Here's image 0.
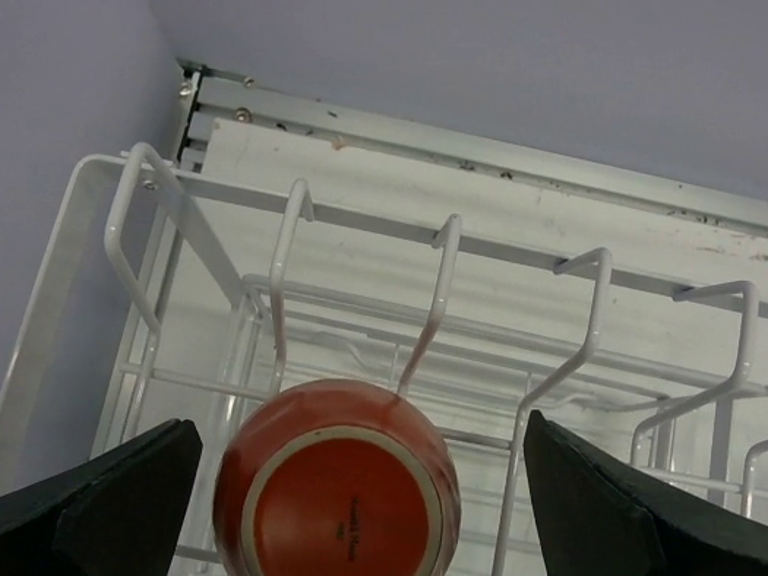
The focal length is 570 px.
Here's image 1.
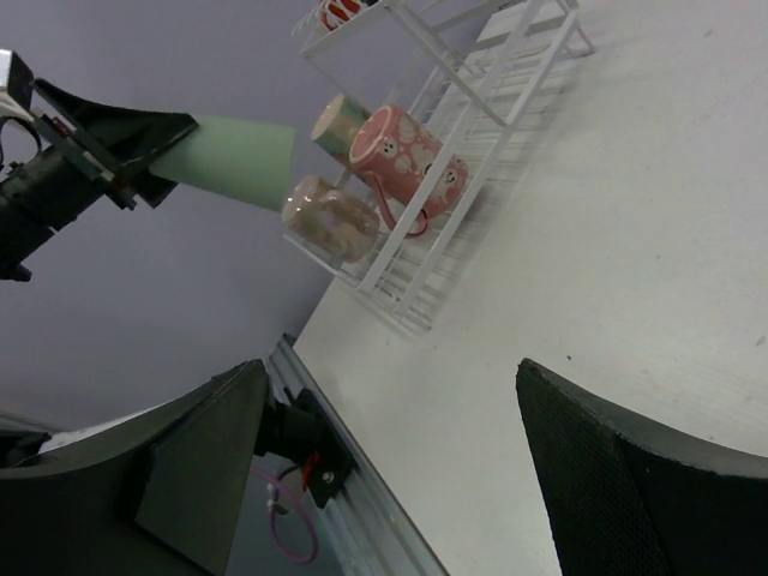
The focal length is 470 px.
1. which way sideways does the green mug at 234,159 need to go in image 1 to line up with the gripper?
Right.
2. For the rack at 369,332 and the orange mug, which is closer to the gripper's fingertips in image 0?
The orange mug.
